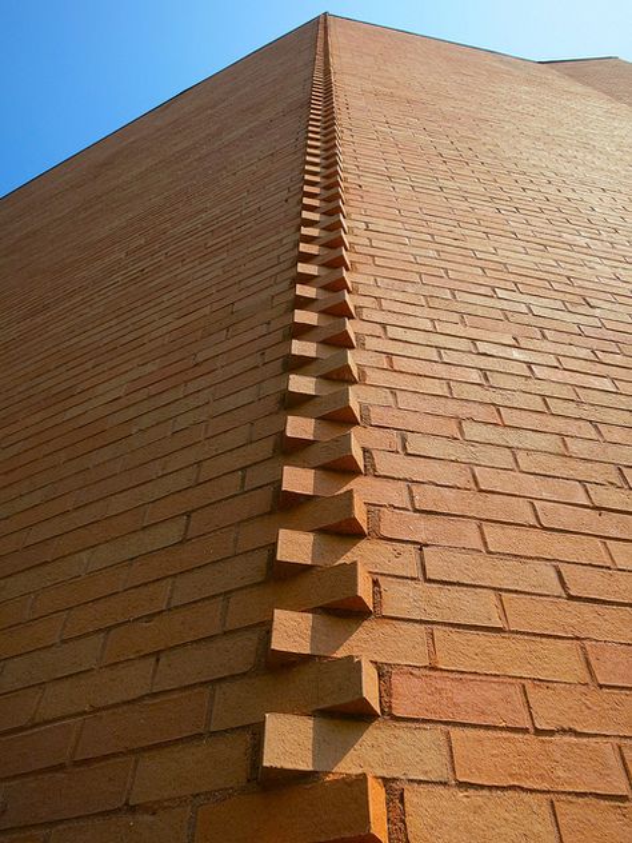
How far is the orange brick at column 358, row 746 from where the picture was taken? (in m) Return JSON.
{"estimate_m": 0.72}

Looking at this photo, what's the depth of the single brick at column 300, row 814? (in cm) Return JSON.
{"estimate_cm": 68}

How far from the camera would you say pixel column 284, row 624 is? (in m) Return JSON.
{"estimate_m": 0.79}

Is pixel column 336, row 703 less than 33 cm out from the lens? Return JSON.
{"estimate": false}

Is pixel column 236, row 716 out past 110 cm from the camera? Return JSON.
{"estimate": false}

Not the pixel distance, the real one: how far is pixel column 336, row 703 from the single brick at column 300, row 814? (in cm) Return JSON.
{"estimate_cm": 11}

